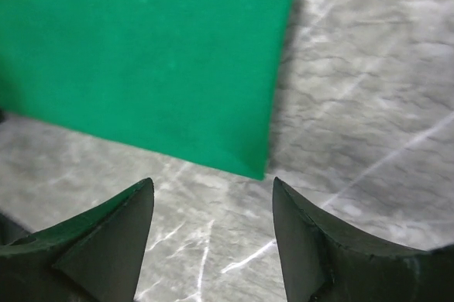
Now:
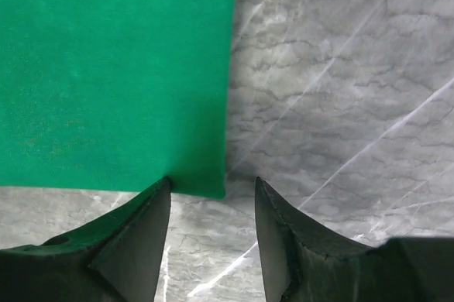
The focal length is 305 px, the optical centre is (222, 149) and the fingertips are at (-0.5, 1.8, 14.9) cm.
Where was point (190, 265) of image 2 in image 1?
[228, 241]
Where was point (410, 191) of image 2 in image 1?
[431, 206]
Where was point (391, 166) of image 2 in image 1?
[413, 177]
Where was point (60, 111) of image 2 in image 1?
[156, 91]
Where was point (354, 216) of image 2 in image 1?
[376, 221]
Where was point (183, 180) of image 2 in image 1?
[233, 160]
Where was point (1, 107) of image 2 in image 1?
[121, 82]
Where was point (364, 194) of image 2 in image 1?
[386, 201]
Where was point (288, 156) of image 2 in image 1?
[320, 153]
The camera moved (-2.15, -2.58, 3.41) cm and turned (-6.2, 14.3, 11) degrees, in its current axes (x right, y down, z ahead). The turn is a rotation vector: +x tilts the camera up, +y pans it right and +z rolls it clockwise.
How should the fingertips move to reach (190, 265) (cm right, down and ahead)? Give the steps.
Match in image 1: (228, 241)
Lens distortion: small
With the camera's turn undone = (228, 241) rotated by (6.2, -14.3, -11) degrees = (166, 212)
Disparity in y = 212 − 265 = -53 px
Pixels from centre = 212 − 149 = 63 px
Depth = (focal length × move down − pixels from centre × move ahead) ÷ disparity = (305 × (-2.58) − 63 × 3.41) ÷ (-53) = (-786.9 − 214.83) ÷ (-53) = -1001.73 ÷ (-53) = 18.9 cm
Right of the camera = (x − centre x) × depth ÷ focal length = (190 − 222) × 18.9 ÷ 305 = -2.0 cm
Down from the camera = (y − centre y) × depth ÷ focal length = (265 − 149) × 18.9 ÷ 305 = 7.2 cm
Offset = (right, down, depth) − fingertips = (-2.0, 7.2, 18.9) − (-0.5, 1.8, 14.9) = (-1.5, 5.4, 4.0) cm
If I closed now, would that point be between the fingertips? no
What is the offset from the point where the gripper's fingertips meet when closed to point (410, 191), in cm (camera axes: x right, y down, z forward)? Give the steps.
Match in image 1: (431, 206)
Lens distortion: small
With the camera's turn undone = (431, 206) rotated by (6.2, -14.3, -11) degrees = (336, 139)
Disparity in x = 336 − 410 = -74 px
Pixels from centre = 336 − 222 = 114 px
Depth = (focal length × move right − pixels from centre × move ahead) ÷ disparity = (305 × (-2.15) − 114 × 3.41) ÷ (-74) = (-655.75 − 388.74) ÷ (-74) = -1044.49 ÷ (-74) = 14.1 cm
Right of the camera = (x − centre x) × depth ÷ focal length = (410 − 222) × 14.1 ÷ 305 = 8.7 cm
Down from the camera = (y − centre y) × depth ÷ focal length = (191 − 149) × 14.1 ÷ 305 = 1.9 cm
Offset = (right, down, depth) − fingertips = (8.7, 1.9, 14.1) − (-0.5, 1.8, 14.9) = (9.2, 0.1, -0.8) cm
If I closed now, would that point be between the fingertips? no
